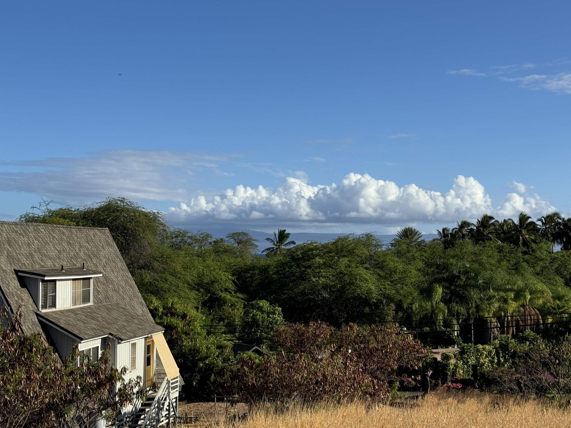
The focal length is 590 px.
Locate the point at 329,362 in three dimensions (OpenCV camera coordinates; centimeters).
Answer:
(133, 454, 1800)

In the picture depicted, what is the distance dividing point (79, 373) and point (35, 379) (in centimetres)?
102

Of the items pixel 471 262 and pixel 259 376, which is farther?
pixel 471 262

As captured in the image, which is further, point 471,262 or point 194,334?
point 471,262

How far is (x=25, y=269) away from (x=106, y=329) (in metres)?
3.62

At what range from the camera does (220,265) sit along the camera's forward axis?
194 feet

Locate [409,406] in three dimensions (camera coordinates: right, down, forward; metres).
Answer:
(3.96, 6.16, 18.97)

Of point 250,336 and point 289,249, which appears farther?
point 289,249

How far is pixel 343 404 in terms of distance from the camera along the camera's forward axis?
50.0 ft

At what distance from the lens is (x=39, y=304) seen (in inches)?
820

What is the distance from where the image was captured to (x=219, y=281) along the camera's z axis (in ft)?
172

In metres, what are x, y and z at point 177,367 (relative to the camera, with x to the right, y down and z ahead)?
(-5.52, 7.90, 30.25)

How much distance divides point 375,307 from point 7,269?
31527 mm

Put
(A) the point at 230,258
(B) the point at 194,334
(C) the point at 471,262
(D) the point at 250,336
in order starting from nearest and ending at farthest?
(B) the point at 194,334, (D) the point at 250,336, (C) the point at 471,262, (A) the point at 230,258

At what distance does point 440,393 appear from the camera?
30027mm

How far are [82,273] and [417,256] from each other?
4069 cm

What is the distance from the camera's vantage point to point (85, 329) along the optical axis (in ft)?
68.7

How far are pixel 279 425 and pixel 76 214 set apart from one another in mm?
42974

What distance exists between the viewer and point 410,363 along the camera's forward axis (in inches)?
941

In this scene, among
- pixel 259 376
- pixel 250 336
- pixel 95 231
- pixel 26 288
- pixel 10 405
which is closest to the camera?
pixel 10 405

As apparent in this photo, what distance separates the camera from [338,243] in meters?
52.8

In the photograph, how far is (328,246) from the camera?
2061 inches

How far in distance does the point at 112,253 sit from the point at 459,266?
3066 centimetres
